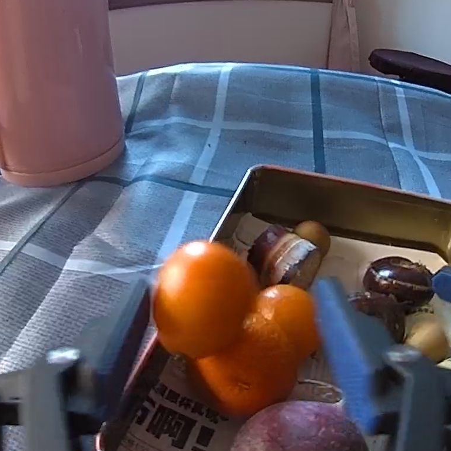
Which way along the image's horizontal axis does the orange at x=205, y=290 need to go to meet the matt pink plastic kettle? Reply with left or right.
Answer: left
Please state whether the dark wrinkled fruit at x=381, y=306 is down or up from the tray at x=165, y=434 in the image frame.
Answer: up
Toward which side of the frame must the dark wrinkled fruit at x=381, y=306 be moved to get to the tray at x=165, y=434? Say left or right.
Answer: left
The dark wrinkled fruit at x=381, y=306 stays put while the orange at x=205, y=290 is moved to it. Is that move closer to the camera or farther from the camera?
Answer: farther
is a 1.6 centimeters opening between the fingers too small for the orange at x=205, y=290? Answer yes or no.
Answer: yes
